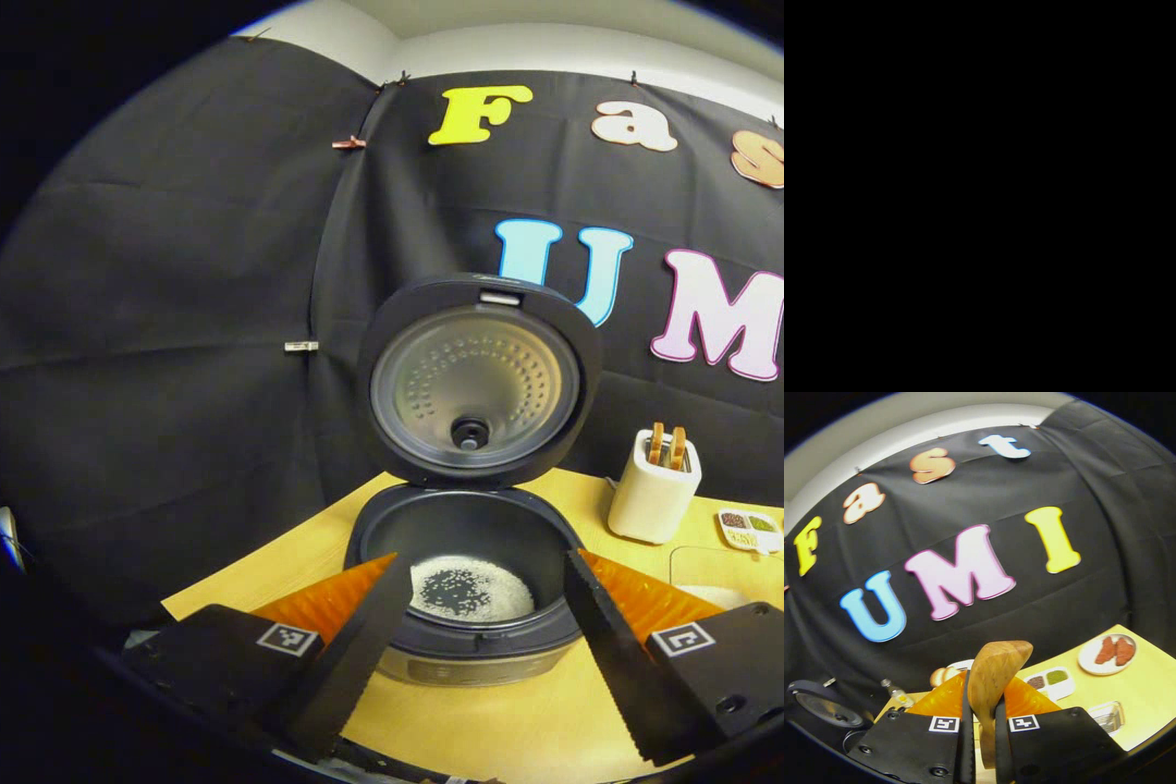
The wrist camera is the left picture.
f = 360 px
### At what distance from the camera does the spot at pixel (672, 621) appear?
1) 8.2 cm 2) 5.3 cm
2)

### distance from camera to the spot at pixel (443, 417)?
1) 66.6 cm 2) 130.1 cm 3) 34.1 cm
3)

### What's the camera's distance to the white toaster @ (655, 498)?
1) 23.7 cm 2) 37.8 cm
2)

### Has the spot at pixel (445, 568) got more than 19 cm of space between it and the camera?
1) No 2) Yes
2)

